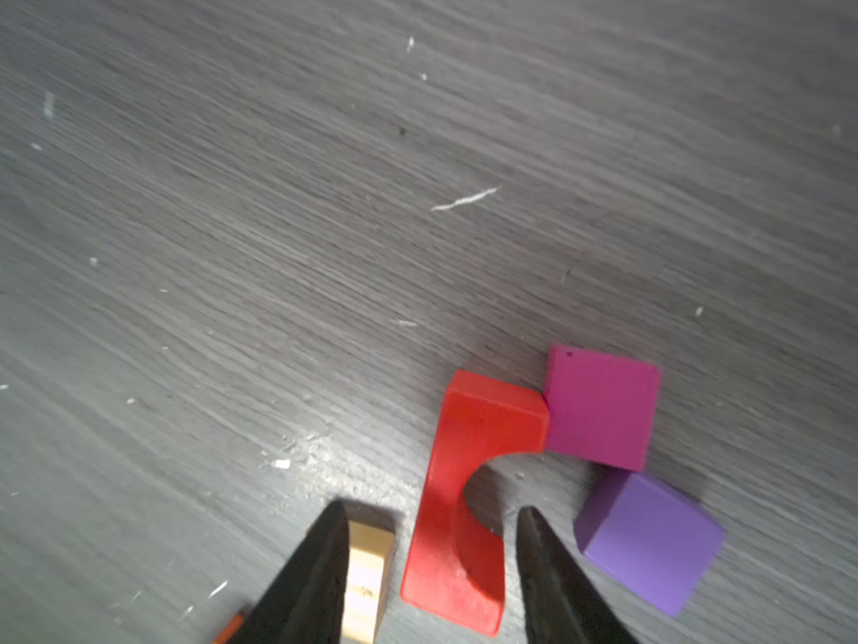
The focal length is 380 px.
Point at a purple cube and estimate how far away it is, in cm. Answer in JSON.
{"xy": [647, 543], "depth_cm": 11.2}
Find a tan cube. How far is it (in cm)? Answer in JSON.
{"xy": [368, 576], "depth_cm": 12.8}
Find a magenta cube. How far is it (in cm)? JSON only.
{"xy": [598, 407], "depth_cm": 11.4}
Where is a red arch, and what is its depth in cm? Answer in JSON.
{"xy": [472, 434], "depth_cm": 10.7}
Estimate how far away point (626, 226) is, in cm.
12.6
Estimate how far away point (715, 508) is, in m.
0.122
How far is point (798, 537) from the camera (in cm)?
11.8
